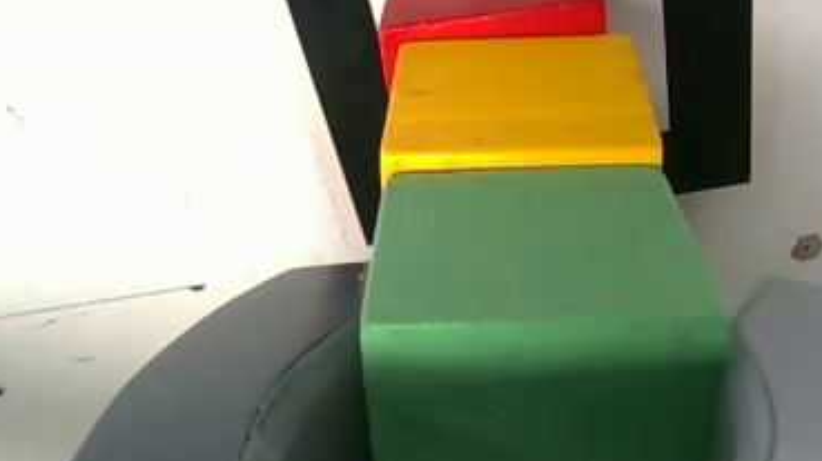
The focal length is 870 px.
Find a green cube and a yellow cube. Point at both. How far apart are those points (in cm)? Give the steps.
Green cube: pixel (546, 339), depth ≈ 9.1 cm
Yellow cube: pixel (546, 101), depth ≈ 13.3 cm
Difference across the image ≈ 3.8 cm
Depth difference = 13.3 - 9.1 = 4.2 cm
Distance = √(difference across the image² + depth difference²) = √(3.8² + 4.2²) = 5.7 cm
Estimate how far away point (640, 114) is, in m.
0.13
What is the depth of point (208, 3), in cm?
19.4
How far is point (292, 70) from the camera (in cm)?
20.3
